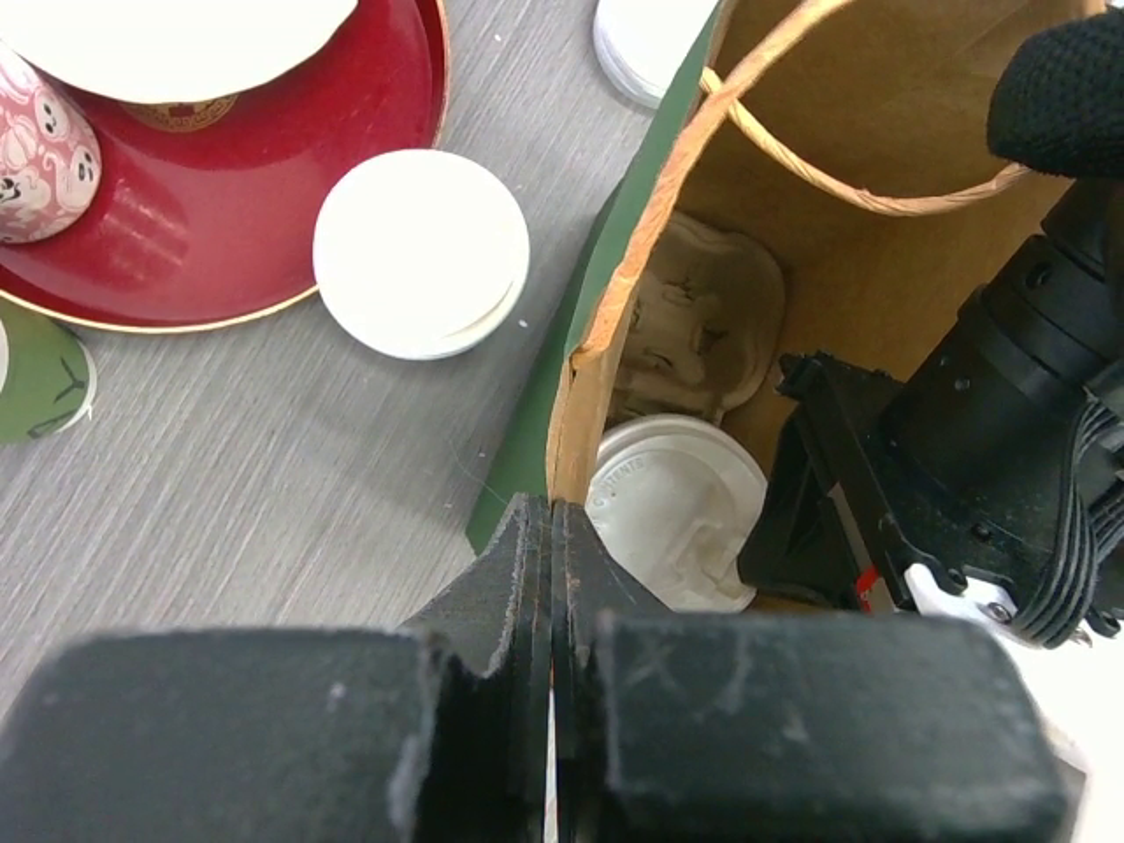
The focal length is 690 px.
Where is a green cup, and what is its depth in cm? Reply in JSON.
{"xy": [48, 378], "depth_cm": 31.3}
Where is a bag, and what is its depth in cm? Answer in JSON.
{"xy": [868, 92], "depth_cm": 23.4}
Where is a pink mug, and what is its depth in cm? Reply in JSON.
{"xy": [48, 144], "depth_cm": 31.8}
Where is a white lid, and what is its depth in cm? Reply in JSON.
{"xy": [677, 492], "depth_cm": 26.9}
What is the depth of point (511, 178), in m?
0.410
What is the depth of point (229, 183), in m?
0.382
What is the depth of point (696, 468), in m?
0.269
